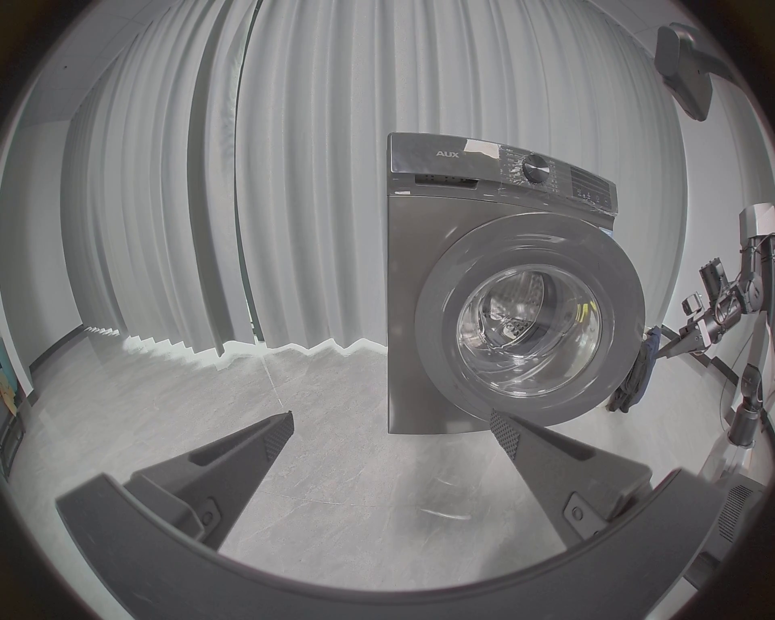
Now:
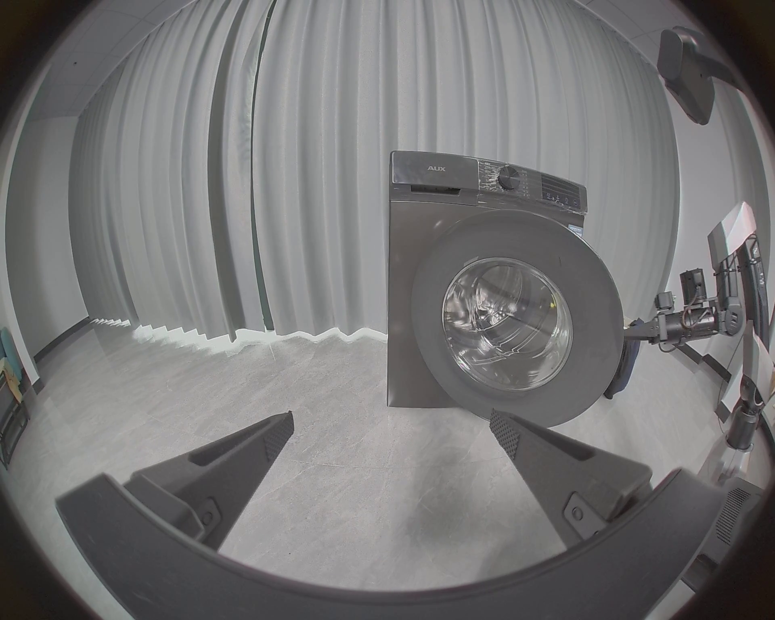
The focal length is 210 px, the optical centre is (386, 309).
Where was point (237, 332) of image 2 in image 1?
[226, 345]
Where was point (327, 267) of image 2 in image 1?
[319, 274]
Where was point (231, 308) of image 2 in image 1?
[216, 319]
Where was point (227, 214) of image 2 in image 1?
[210, 217]
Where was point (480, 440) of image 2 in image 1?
[492, 470]
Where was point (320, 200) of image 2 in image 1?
[311, 198]
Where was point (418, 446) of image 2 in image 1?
[423, 479]
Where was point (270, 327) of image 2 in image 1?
[261, 338]
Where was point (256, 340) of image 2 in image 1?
[246, 353]
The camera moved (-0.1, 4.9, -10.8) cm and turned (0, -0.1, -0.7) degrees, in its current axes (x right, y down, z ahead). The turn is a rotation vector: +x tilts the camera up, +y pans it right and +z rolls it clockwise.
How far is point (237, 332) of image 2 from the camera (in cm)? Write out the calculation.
Match in image 1: (226, 345)
Lens distortion: too large to triangulate
Estimated depth ≈ 116.3 cm
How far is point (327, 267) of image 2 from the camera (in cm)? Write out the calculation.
Match in image 1: (319, 274)
Lens distortion: small
Without the rotation = (319, 274) rotated by (0, 0.1, 0.7) degrees = (320, 273)
Shift in x = 320 - 327 = -7 px, too small to triangulate
Estimated depth ≈ 112.1 cm
